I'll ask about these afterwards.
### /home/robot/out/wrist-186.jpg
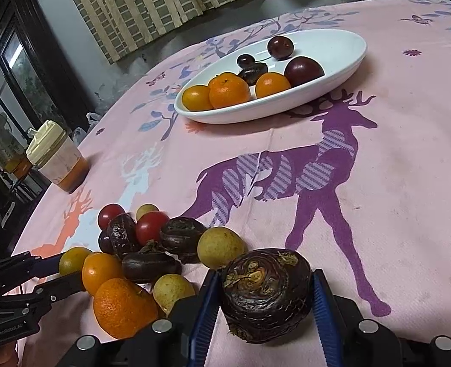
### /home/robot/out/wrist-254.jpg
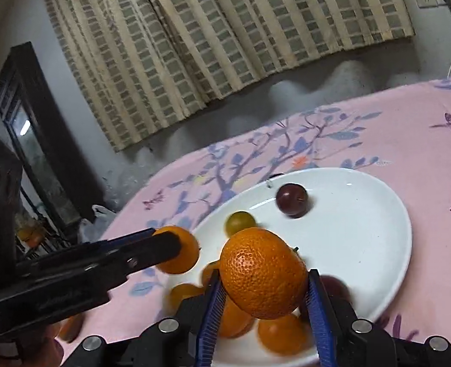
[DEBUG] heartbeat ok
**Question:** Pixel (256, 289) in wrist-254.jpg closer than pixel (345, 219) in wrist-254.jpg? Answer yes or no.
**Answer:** Yes.

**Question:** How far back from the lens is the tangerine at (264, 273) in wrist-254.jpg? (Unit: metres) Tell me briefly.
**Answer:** The depth of the tangerine at (264, 273) in wrist-254.jpg is 0.100m.

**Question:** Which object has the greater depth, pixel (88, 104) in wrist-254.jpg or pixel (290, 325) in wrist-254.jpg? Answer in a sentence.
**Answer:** Ranking pixel (88, 104) in wrist-254.jpg and pixel (290, 325) in wrist-254.jpg by depth, the farther comes out as pixel (88, 104) in wrist-254.jpg.

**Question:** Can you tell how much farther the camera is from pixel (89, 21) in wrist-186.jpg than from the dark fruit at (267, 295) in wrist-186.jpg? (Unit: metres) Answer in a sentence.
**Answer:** The front-to-back separation from the dark fruit at (267, 295) in wrist-186.jpg back to pixel (89, 21) in wrist-186.jpg is 0.956m.

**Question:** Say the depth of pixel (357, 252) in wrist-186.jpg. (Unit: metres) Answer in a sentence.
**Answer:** The distance from the camera to pixel (357, 252) in wrist-186.jpg is 0.125m.

